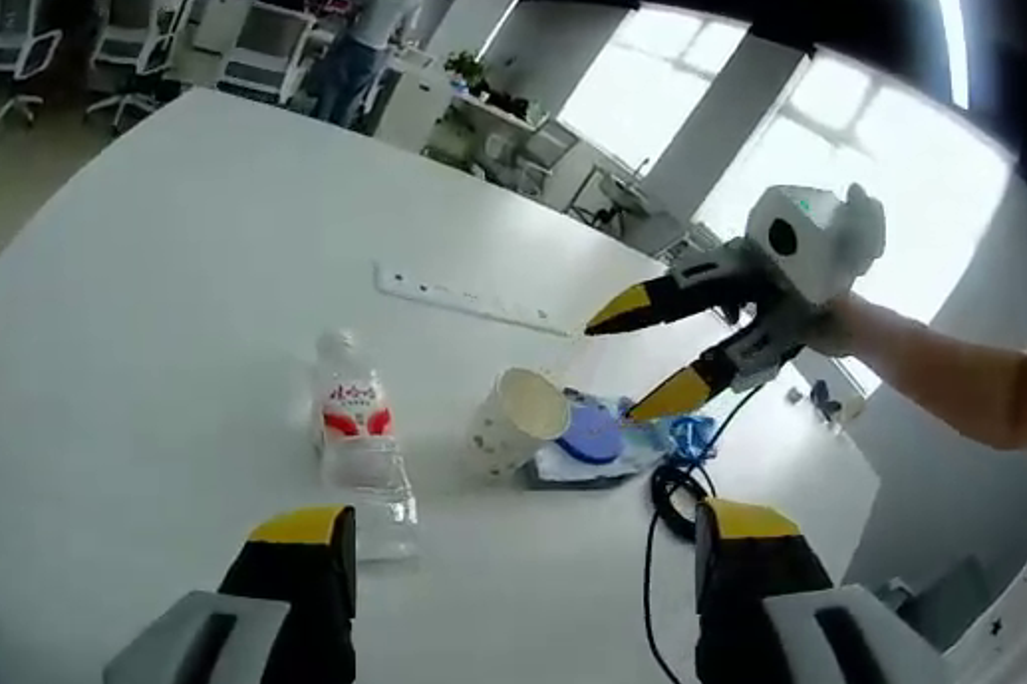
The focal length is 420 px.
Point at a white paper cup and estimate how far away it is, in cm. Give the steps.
Location: (525, 412)
Edge pixels: (471, 465), (552, 384)
Size in the image = sqrt((552 - 471)**2 + (465 - 384)**2) = 115 px
True size ~ 9.5 cm
Depth = focal length * true size / size in the image = 420 * 9.5 / 115 = 34.7 cm
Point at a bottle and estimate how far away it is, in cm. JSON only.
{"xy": [362, 462], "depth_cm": 22.7}
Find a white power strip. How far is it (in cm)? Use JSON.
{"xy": [392, 279], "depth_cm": 48.2}
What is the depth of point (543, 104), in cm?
467.1
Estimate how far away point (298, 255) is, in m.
0.413
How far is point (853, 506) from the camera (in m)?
0.787
